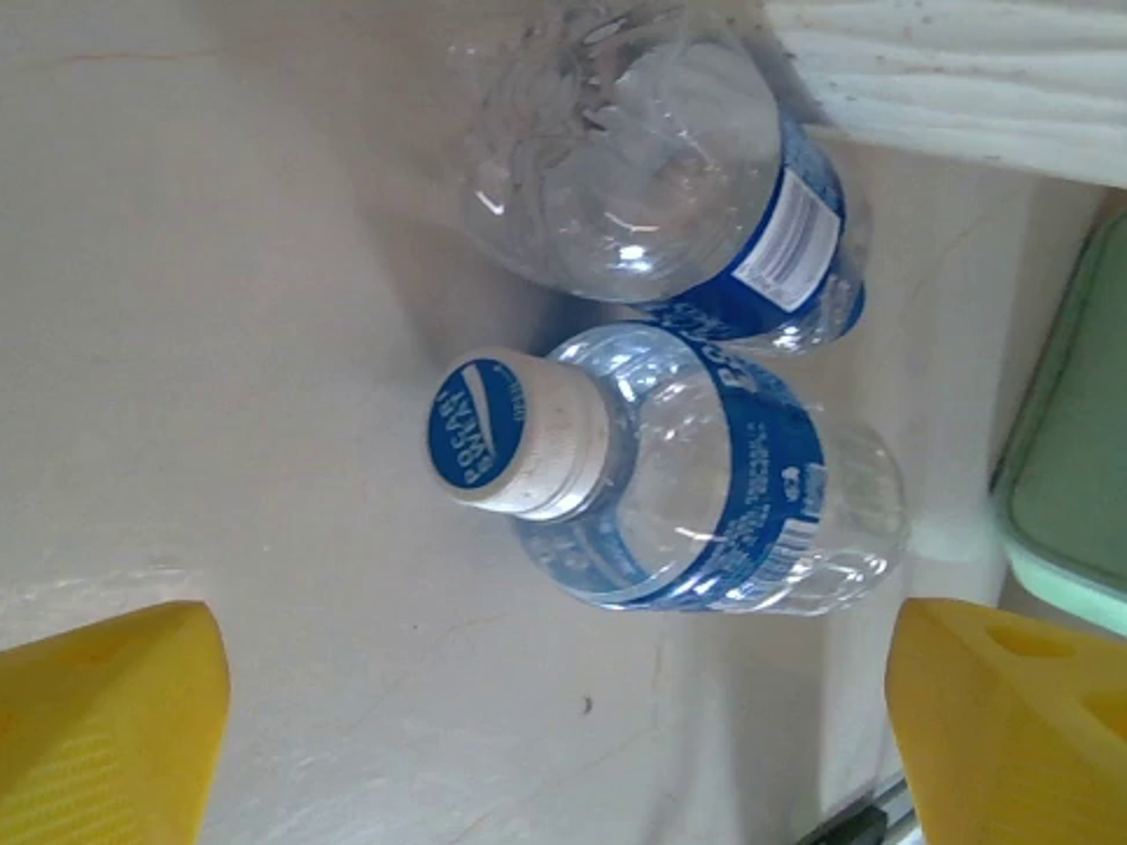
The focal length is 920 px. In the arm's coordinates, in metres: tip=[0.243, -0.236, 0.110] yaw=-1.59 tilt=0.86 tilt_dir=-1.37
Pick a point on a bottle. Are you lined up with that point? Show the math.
Bottle: pixel (661, 470)
Going straight down, the gripper lands at: (137, 416)
Gap right in the picture ≈ 0.077 m
Gap up in the picture ≈ -0.023 m
Picture right, in the arm's axes = (cos(yaw), sin(yaw)) = (cos(-1.59), sin(-1.59)) = (-0.019, -1.000)
Picture up, in the arm's axes = (-sin(yaw), cos(yaw)) = (1.000, -0.019)
Move = gap right × picture right + gap up × picture up = 0.077 × (-0.019, -1.000) + (-0.023) × (1.000, -0.019) = (-0.024, -0.077) m
New position = tip + move = (0.243, -0.236) + (-0.024, -0.077) = (0.219, -0.313) m
Distance to move = √((-0.024)² + (-0.077)²) = 0.081 m
Lined up (within 0.02 m)? 0.081 ≥ 0.02, so no
